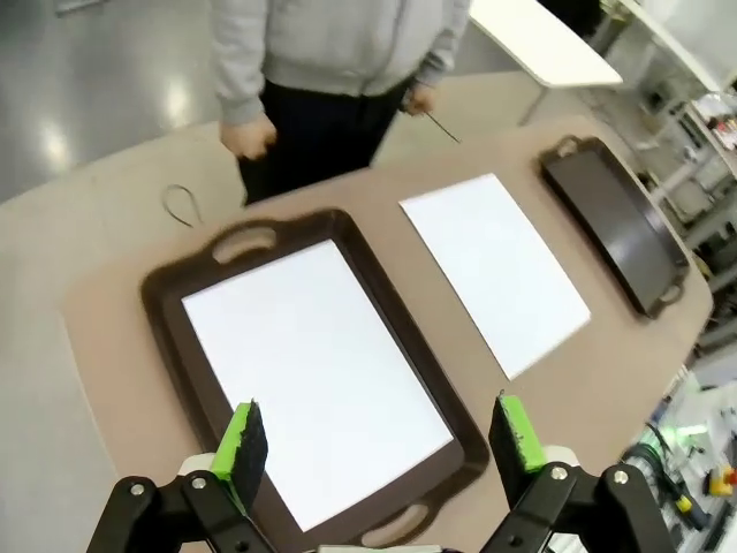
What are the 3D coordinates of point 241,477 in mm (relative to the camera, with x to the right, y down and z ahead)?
(-35, 57, 105)

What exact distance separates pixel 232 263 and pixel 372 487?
317 millimetres

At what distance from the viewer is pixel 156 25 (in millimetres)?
1983

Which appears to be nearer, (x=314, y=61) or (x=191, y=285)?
(x=191, y=285)

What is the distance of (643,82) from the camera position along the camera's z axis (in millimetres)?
3507

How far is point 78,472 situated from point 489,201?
1.399 meters

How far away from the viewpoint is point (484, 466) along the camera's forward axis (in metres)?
0.447

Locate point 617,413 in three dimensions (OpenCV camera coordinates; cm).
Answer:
(40.6, 22.0, 55.9)

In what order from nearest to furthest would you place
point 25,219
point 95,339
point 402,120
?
point 95,339 → point 25,219 → point 402,120

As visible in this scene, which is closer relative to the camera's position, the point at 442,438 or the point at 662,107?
the point at 442,438

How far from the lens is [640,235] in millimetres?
768

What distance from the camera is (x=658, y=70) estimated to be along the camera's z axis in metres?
3.332

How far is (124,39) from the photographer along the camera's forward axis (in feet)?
6.120

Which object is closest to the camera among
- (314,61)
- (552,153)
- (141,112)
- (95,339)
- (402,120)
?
(95,339)

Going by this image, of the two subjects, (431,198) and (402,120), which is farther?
(402,120)

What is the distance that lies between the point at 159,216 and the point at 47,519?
1.200m

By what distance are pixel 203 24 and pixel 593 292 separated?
252.1 centimetres

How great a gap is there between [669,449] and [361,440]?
2.545ft

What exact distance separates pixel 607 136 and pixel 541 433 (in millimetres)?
2989

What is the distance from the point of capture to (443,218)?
62.9 cm

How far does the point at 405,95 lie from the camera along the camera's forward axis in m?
0.850

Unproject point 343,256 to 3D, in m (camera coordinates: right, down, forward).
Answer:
(-0.029, -0.027, 0.549)

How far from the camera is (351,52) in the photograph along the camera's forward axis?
23.08 inches
